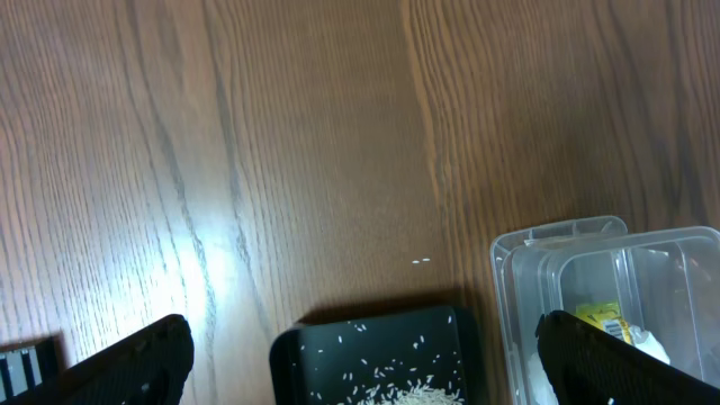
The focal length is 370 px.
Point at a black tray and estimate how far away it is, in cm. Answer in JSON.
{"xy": [380, 339], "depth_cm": 36.2}
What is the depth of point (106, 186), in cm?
35.3
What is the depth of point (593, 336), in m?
0.075
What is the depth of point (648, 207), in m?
0.376
